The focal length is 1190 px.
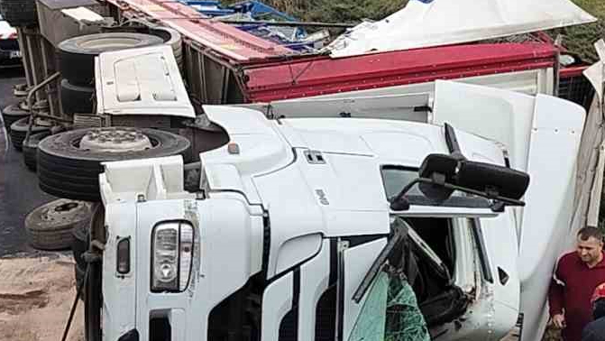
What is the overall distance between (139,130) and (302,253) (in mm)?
1660

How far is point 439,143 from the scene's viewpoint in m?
6.62

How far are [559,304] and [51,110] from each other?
629 cm

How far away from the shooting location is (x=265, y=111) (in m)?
7.96

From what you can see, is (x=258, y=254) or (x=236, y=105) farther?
(x=236, y=105)

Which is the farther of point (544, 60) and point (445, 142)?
point (544, 60)

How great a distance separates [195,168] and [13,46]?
12.9 metres

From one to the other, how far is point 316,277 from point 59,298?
4561 millimetres

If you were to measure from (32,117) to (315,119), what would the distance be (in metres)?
6.03

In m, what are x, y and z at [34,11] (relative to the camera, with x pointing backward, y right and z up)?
(-11.92, -2.71, 1.61)

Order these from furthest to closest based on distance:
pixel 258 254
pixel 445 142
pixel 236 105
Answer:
1. pixel 236 105
2. pixel 445 142
3. pixel 258 254

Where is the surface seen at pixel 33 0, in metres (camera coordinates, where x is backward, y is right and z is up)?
(-11.82, -2.69, 1.70)

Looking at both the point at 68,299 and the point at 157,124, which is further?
the point at 68,299

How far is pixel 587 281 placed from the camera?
7.11 m

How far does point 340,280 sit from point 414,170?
99 cm

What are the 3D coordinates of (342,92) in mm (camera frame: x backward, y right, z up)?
(-8109, 269, 532)

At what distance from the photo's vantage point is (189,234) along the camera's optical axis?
526cm

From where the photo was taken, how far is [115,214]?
523 centimetres

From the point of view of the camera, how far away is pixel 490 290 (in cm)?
618

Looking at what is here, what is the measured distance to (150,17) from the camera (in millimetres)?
10347

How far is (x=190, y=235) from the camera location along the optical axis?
5.27m

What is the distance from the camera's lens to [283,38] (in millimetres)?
10348

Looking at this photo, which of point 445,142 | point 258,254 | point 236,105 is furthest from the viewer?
point 236,105
